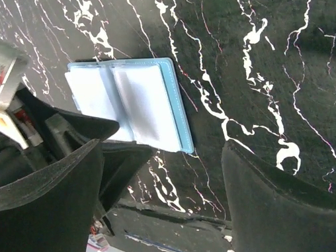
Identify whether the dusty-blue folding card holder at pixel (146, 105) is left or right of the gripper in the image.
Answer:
left
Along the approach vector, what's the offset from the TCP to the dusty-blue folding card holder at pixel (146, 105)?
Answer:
4.4 inches
